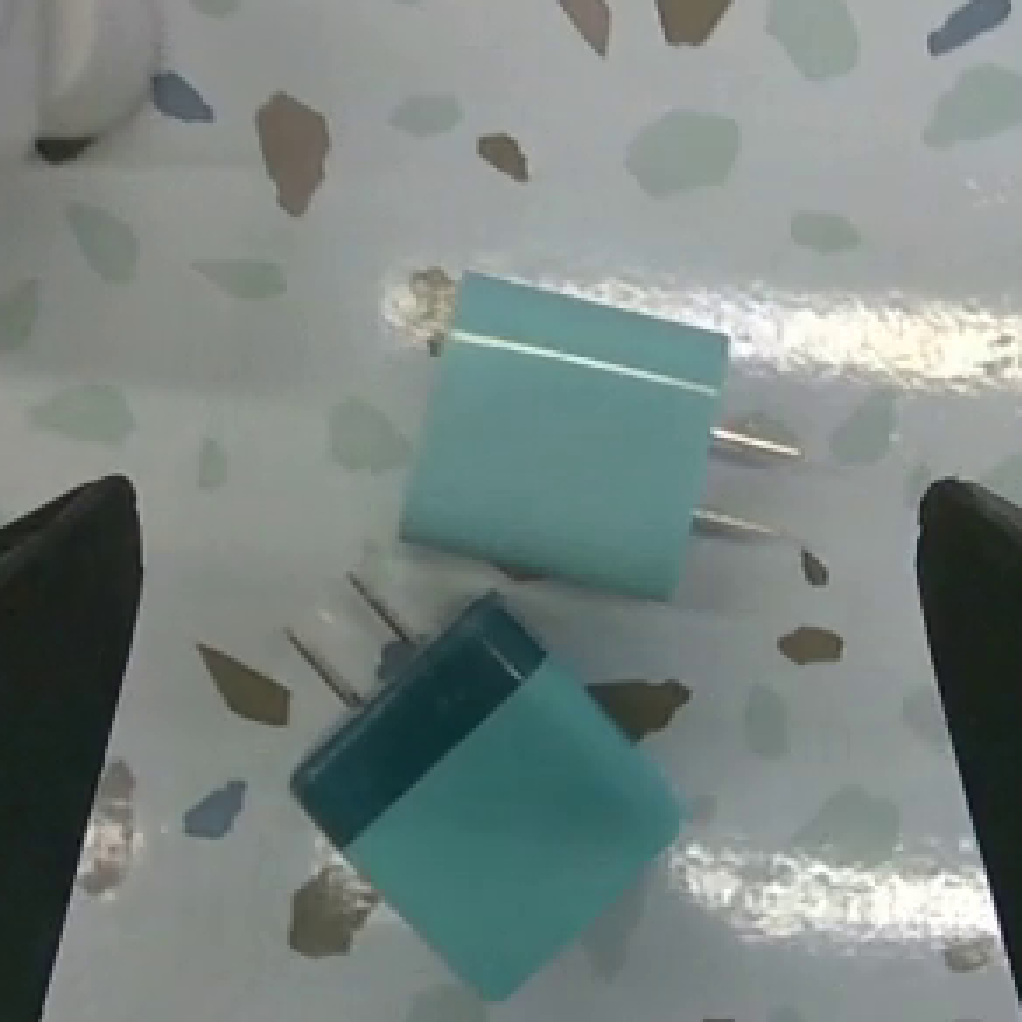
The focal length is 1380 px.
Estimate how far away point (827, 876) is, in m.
0.221
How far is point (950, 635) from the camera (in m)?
0.138
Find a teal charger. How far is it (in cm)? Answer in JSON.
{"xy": [477, 785], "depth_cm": 19.7}
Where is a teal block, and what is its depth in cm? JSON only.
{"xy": [568, 418], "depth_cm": 20.2}
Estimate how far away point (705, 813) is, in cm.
22.2
